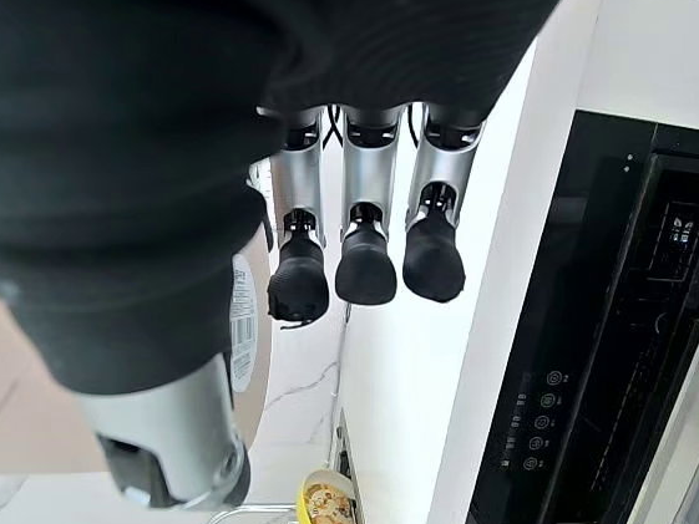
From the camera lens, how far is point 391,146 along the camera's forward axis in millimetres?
130

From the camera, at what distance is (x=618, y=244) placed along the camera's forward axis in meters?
0.34

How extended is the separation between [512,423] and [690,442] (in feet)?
0.52

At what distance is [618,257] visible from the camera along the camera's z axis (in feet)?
1.12

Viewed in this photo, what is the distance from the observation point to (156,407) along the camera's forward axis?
61 mm

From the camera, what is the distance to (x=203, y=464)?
0.245 ft

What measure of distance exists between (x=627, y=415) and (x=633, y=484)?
0.232 feet

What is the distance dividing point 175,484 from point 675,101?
0.41 metres

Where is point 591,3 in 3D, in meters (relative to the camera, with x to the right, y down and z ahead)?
(0.163, -0.176, 0.278)

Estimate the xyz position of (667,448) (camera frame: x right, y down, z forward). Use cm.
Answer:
(29.6, 17.5, 37.3)

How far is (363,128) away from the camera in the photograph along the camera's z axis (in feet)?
0.40

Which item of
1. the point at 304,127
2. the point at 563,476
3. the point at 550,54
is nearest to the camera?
the point at 304,127

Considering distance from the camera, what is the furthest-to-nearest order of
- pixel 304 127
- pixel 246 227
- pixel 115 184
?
pixel 304 127 > pixel 246 227 > pixel 115 184

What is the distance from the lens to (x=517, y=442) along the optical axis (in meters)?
0.39

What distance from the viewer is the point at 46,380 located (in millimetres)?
149

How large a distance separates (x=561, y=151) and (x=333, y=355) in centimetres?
64.4

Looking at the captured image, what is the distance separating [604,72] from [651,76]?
38mm

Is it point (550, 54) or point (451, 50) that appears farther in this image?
point (550, 54)

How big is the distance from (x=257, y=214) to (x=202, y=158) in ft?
0.06

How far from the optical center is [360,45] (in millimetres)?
64

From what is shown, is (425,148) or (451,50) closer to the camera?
(451,50)

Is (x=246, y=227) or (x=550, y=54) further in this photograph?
(x=550, y=54)

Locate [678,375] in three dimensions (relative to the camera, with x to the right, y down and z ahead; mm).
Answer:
(277, 96, 341)
